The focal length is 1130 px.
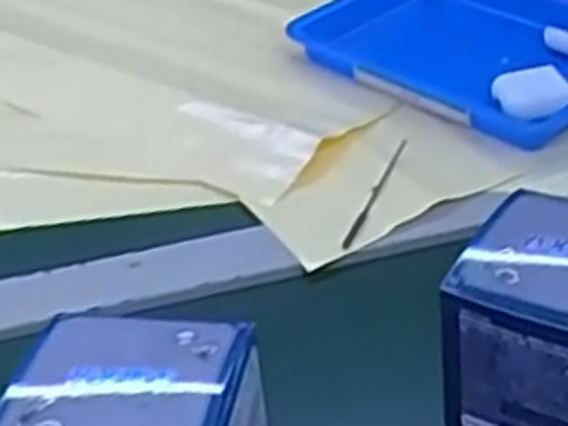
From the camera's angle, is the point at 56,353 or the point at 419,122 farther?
the point at 419,122

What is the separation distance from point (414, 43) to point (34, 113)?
0.260m

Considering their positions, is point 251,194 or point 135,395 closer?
point 135,395

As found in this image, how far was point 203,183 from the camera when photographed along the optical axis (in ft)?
2.242

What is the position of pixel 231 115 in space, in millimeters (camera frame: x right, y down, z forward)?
(-33, -62, 719)

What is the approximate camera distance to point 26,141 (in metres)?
0.740

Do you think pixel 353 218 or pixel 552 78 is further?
pixel 552 78

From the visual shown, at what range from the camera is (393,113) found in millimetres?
706

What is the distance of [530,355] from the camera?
1.426 feet

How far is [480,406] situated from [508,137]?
24.1 centimetres

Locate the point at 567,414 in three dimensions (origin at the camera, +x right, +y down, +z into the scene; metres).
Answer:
(0.112, 0.079, 0.442)

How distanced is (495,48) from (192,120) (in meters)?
0.213

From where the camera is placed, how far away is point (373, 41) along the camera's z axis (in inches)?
30.32

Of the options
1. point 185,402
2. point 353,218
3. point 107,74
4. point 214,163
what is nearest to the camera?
point 185,402

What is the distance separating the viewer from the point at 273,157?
0.681m

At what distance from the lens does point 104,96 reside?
77.0 cm

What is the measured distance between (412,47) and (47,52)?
267mm

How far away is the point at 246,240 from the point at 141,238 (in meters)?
0.063

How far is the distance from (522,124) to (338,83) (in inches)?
5.41

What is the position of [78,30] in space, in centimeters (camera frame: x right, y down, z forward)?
(-15.6, -14.0, 87.6)

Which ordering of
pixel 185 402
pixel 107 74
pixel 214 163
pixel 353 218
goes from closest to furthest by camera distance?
pixel 185 402
pixel 353 218
pixel 214 163
pixel 107 74

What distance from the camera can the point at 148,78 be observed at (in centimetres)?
80.6

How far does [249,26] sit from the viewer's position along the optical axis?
33.34 inches
